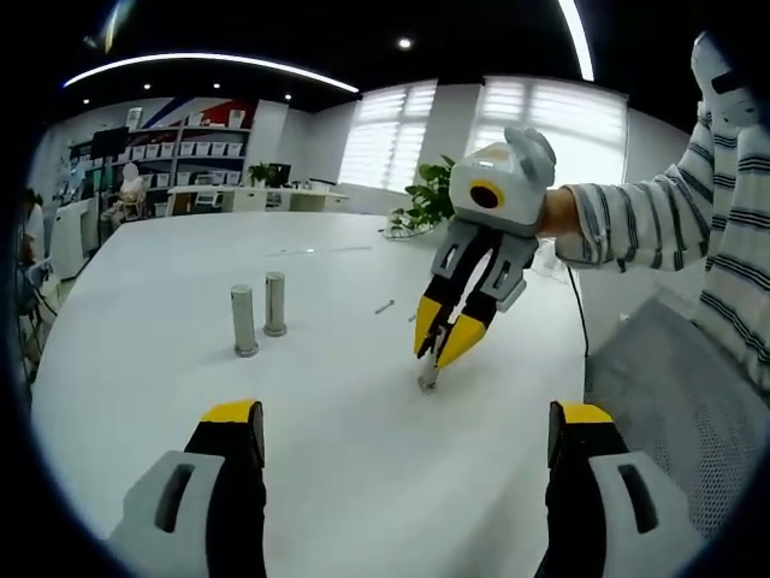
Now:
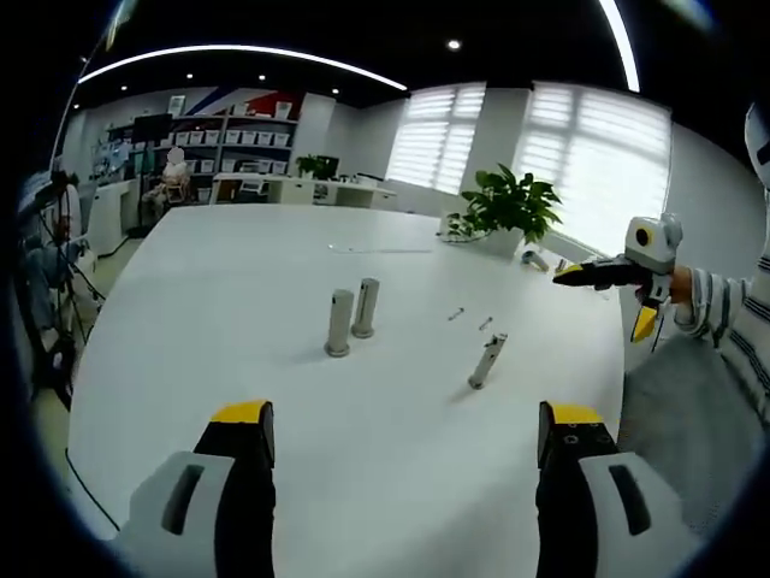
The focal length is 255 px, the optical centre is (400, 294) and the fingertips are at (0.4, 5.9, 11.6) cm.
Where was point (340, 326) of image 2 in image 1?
[243, 323]
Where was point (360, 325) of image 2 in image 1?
[271, 323]
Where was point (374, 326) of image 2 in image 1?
[288, 323]
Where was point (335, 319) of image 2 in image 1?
[237, 317]
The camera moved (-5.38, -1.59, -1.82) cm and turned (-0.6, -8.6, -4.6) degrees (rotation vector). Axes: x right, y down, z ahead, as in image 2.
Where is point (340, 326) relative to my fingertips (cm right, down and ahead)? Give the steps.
Match in image 1: (243, 323)
Lens distortion: too large to triangulate
Depth by eye ≈ 23.0 cm
Right of the camera ≈ -5.6 cm
Down from the camera ≈ 2.9 cm
From the fingertips = (right, down, depth) − fingertips = (-5.6, 2.9, 23.0) − (0.4, 5.9, 11.6) = (-6.0, -3.0, 11.4) cm
Is that point where the fingertips would close? no
